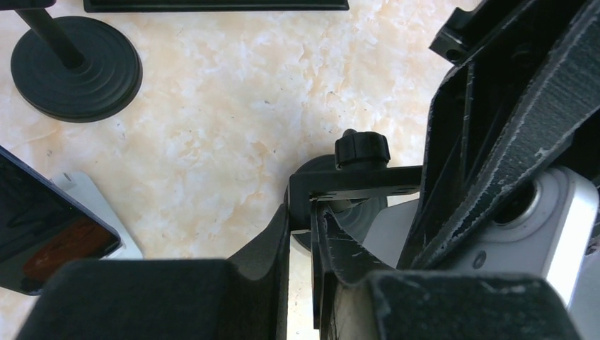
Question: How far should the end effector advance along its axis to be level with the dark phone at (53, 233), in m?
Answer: 0.019 meters

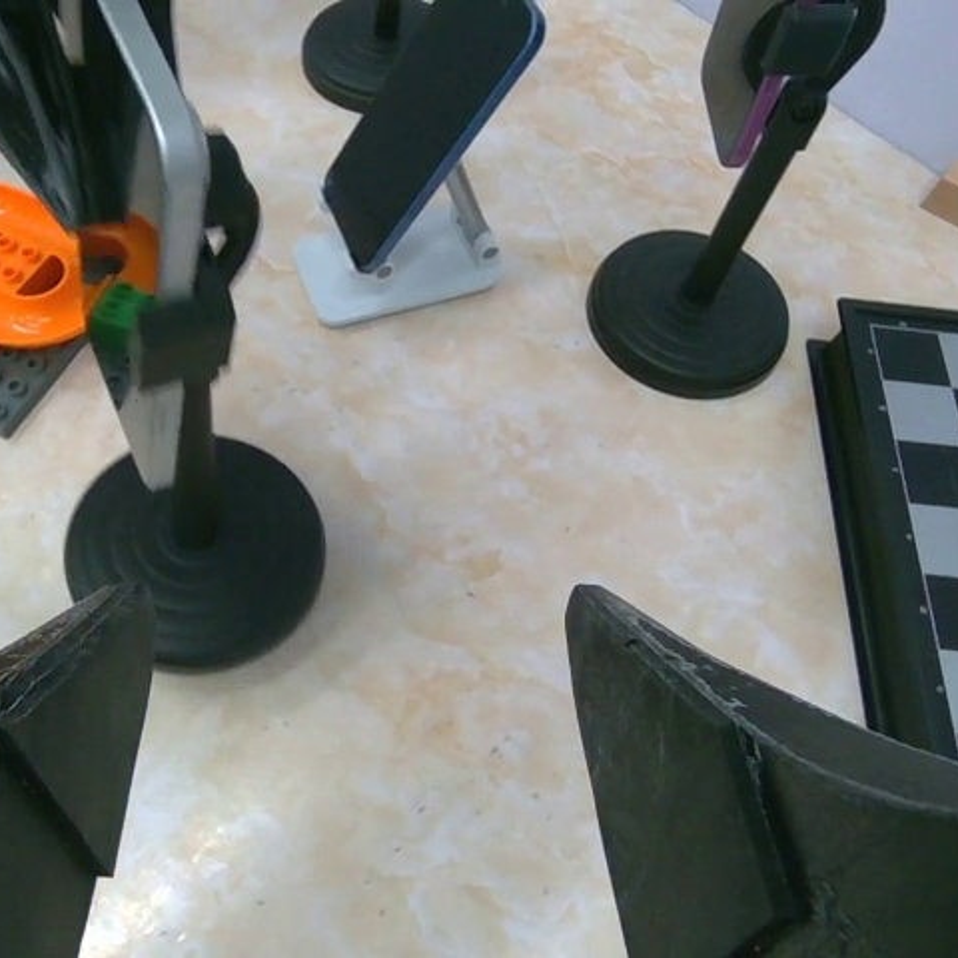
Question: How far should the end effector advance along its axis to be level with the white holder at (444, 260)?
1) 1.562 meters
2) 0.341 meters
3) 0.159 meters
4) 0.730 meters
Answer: 2

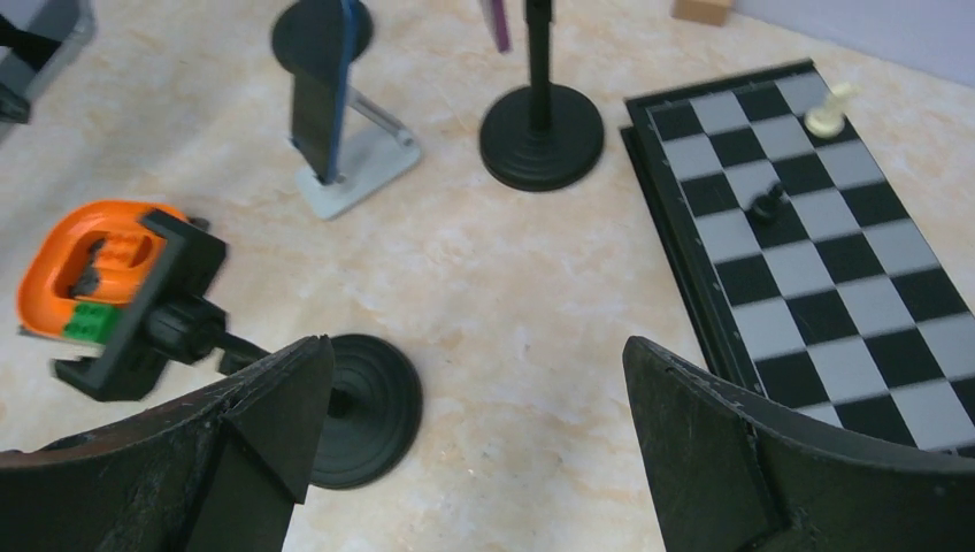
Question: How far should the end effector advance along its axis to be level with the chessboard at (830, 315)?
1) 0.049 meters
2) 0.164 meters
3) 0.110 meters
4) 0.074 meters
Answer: 3

